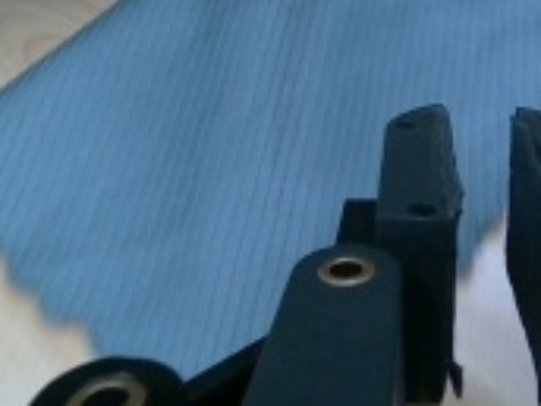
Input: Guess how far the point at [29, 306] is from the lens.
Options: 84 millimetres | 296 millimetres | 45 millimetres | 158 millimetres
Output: 158 millimetres
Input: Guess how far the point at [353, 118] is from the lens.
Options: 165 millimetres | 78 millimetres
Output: 165 millimetres
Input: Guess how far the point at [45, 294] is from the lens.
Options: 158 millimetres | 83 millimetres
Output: 158 millimetres
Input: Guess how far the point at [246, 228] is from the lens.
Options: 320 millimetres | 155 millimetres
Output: 155 millimetres
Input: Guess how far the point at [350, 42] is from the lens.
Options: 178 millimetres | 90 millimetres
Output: 178 millimetres
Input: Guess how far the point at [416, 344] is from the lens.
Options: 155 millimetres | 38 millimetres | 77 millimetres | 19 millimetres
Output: 77 millimetres
